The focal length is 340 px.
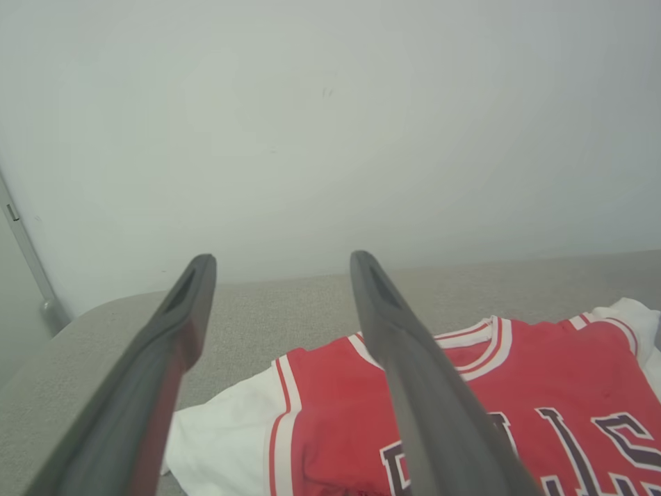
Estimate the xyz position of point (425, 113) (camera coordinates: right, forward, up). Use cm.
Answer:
(16.2, 59.4, 23.1)

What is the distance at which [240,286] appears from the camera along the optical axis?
0.50 metres

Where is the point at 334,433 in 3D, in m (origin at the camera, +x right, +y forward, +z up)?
(0.002, 0.222, -0.119)

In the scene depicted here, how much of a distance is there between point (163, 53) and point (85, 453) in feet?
2.09

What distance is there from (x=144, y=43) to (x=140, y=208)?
0.955 ft

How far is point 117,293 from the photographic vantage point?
70.7 cm

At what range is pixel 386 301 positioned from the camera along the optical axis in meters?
0.09

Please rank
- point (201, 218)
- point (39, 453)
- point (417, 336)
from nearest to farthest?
point (417, 336)
point (39, 453)
point (201, 218)

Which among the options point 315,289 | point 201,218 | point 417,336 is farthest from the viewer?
point 201,218

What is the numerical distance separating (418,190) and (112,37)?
1.925 ft

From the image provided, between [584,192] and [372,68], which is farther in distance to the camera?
[584,192]

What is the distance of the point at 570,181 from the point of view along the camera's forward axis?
661 millimetres

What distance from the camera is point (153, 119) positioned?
56.6 cm

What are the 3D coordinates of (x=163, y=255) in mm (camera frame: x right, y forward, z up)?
(-344, 676, -16)

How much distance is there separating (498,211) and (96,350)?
2.260 ft

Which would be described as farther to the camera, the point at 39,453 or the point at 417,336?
the point at 39,453

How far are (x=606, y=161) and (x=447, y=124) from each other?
0.31 metres

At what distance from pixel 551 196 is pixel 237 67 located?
2.022 ft

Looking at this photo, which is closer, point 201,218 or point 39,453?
point 39,453

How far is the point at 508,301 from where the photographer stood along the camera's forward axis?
16.00 inches

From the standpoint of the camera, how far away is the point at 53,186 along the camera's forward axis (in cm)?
60.1

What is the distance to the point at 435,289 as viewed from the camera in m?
0.44

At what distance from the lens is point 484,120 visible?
60.4cm
